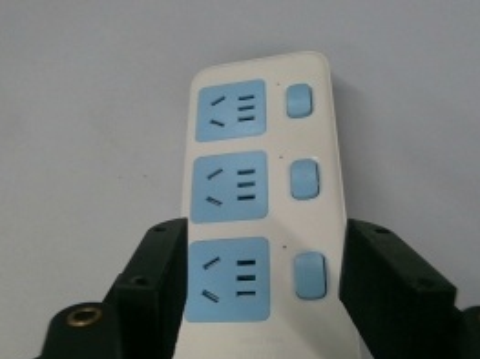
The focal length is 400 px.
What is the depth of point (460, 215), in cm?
17.3
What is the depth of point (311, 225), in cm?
15.9
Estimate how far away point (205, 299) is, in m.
0.16
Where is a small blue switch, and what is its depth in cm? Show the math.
Pixel: (311, 259)
Opposite edges: (310, 252), (310, 299)
Size in the image = 299 - 252 = 47 px
Actual size ≈ 1.8 cm
Distance = focal length × actual size / size in the image = 400 × 1.8 / 47 = 15.3 cm
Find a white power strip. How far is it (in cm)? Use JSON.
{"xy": [267, 350], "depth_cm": 14.4}
